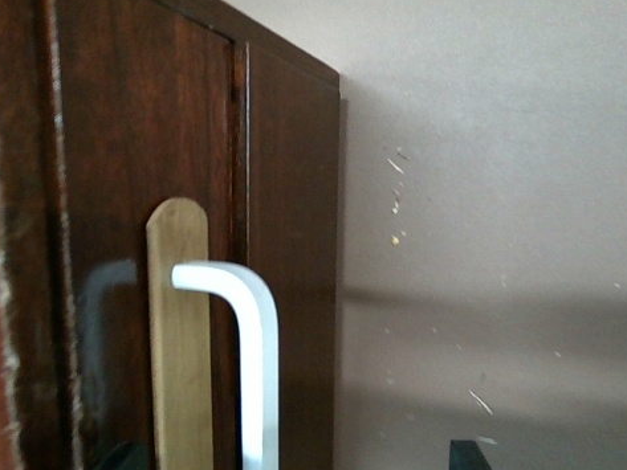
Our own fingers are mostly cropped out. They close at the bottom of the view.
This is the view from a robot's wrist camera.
1. Does the white handle appear on the right-hand side relative to the gripper? Yes or no?
No.
2. i need the depth for the white handle
Measure in cm.
15.2 cm.
3. how about the white handle, up or down from the tool axis in the gripper cam?
Up.
